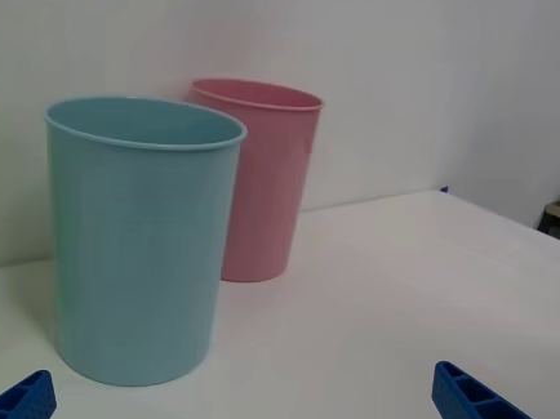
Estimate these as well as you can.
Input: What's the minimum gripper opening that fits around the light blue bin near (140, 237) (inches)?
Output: 5.6
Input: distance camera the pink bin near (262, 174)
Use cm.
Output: 57.6
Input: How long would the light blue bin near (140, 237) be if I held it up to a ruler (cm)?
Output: 26.9
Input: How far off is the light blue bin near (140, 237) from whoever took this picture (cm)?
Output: 38.4
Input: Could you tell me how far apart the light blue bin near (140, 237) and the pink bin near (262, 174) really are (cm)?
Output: 22.7
